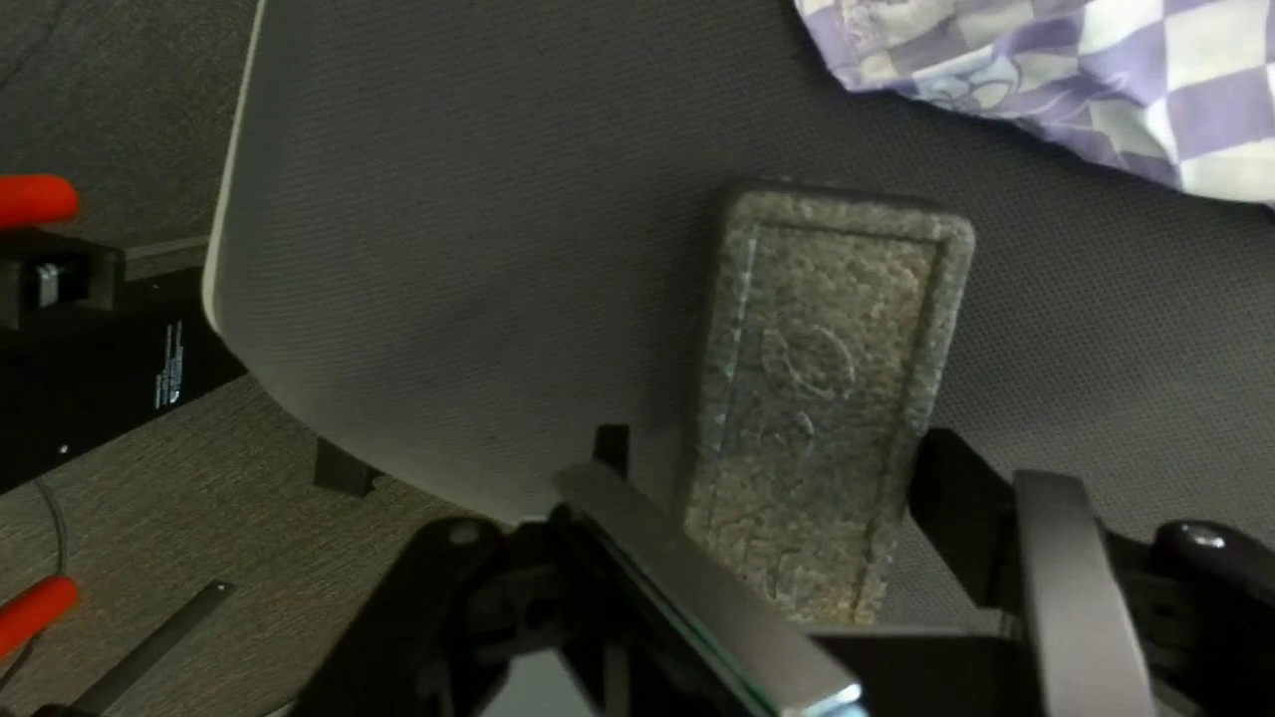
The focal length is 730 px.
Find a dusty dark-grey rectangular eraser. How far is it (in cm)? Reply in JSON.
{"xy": [822, 378], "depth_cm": 16.1}
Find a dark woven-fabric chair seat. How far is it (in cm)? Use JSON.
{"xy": [468, 250], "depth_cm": 18.2}
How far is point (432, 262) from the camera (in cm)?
18.4
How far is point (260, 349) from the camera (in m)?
0.20
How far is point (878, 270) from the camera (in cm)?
15.4
